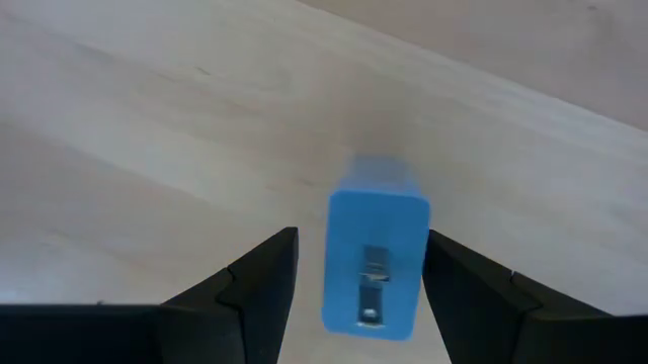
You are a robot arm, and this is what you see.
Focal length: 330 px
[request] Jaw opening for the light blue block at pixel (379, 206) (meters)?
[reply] Around 0.026 meters.
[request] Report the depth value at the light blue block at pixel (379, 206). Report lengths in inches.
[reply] Around 3.4 inches.
